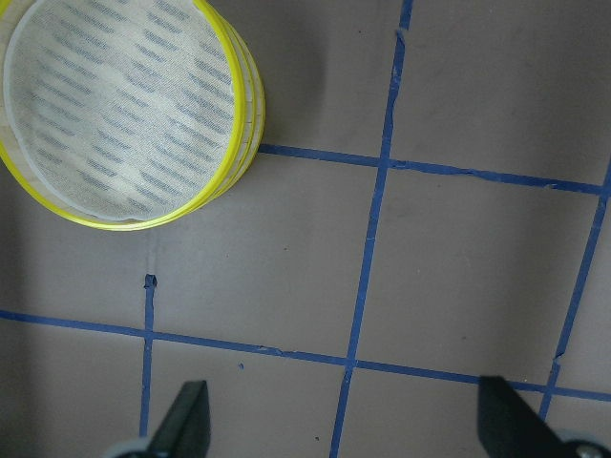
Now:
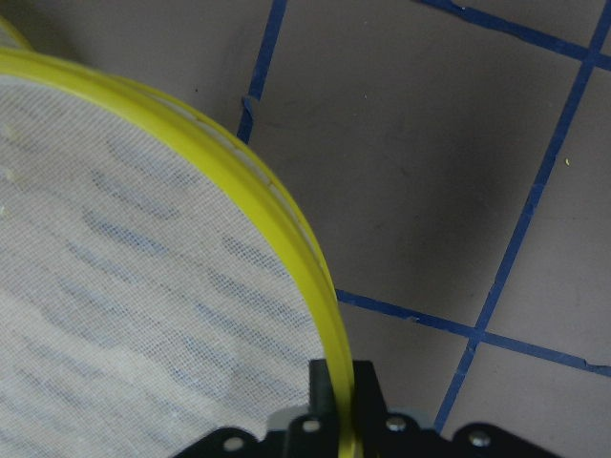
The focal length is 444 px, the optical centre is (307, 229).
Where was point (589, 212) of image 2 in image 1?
out of view
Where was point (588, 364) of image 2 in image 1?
out of view
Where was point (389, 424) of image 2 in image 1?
on the gripper
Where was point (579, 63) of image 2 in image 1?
out of view
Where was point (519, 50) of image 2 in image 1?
out of view
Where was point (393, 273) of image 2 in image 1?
[530, 150]
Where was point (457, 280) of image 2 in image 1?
[584, 147]
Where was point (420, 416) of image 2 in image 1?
on the gripper
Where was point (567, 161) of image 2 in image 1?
out of view
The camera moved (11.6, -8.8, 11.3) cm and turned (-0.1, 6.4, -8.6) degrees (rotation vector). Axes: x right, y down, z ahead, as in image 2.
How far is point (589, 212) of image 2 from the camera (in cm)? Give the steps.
In image 1: out of view, so can't triangulate
Depth ≈ 35.8 cm
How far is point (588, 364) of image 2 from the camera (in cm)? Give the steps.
In image 1: out of view, so can't triangulate
Depth ≈ 39.0 cm
